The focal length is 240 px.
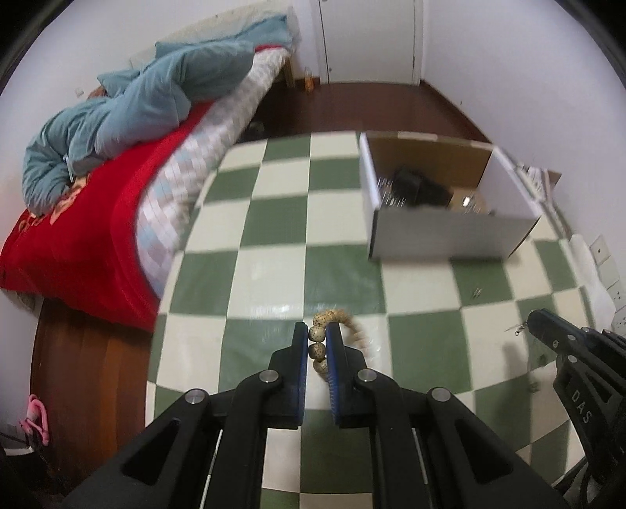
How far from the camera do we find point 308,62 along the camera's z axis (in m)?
1.548

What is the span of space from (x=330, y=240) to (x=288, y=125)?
1.355m

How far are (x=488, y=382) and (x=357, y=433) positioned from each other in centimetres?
12.8

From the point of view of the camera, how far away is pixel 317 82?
174.1 centimetres

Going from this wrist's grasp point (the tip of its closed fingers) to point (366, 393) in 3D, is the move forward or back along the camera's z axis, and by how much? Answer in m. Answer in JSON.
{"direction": "back", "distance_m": 0.063}

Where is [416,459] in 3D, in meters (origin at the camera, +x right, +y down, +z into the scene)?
(0.023, 0.045, 0.038)

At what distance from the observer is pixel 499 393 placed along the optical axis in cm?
14.9

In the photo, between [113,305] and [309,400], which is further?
[113,305]

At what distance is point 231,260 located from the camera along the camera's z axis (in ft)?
0.835

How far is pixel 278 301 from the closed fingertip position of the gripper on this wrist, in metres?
0.100

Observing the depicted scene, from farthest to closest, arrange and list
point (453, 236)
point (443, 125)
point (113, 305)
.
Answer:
1. point (443, 125)
2. point (113, 305)
3. point (453, 236)

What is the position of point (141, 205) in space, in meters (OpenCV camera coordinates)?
(-0.267, -0.092, 0.291)

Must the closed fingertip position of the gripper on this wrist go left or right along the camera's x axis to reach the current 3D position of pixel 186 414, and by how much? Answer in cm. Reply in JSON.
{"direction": "left", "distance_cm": 3.6}

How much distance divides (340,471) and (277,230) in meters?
0.250

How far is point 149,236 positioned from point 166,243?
0.031 metres

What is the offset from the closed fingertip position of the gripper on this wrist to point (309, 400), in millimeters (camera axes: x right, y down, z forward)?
(-4, 75, 44)

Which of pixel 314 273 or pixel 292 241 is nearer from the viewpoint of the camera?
pixel 314 273

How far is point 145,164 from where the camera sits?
32.5cm

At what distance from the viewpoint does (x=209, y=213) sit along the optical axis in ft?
0.983

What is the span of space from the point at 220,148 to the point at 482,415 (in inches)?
23.57

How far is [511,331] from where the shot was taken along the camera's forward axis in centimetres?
17.6

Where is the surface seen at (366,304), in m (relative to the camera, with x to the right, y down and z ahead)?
(0.047, 0.035, 0.214)

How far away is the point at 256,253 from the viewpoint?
0.256 metres

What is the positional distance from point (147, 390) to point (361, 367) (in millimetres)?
238

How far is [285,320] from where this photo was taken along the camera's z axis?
21.3 centimetres

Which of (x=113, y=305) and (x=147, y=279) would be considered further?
(x=113, y=305)

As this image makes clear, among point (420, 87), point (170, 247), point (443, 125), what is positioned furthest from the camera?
point (420, 87)
